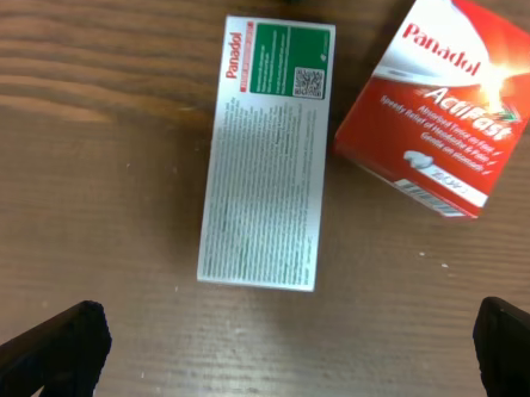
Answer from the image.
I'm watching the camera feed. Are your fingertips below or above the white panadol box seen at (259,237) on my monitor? Below
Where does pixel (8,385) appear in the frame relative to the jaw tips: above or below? Below
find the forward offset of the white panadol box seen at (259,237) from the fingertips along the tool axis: 68 millimeters
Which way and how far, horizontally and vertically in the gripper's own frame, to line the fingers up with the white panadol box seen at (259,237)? Left by 9 millimeters and down by 22 millimeters
